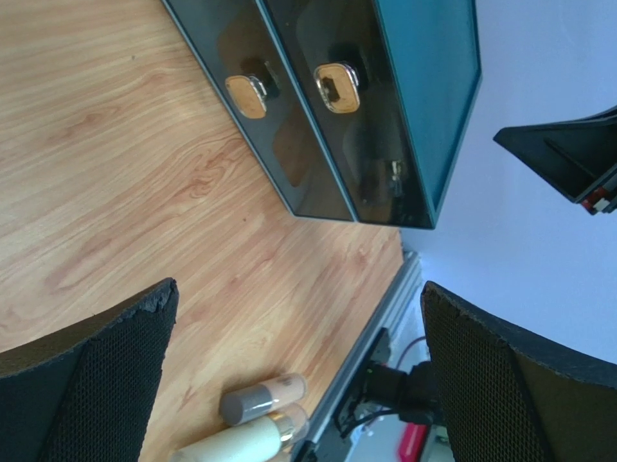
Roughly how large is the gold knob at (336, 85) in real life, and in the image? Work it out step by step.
True span ≈ 3.6 cm
Endpoints: (335, 63), (339, 113)
Span in pixels = sqrt((339 - 335)^2 + (113 - 63)^2) = 50 px
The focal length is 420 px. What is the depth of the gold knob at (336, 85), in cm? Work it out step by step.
Distance = focal length * true span / span in pixels = 420 * 3.6 / 50 = 30.2 cm
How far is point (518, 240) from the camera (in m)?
0.747
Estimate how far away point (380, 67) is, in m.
0.268
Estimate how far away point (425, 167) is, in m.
0.356
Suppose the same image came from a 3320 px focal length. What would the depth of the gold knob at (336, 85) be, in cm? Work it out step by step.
Distance = focal length * true span / span in pixels = 3320 * 3.6 / 50 = 239.0 cm
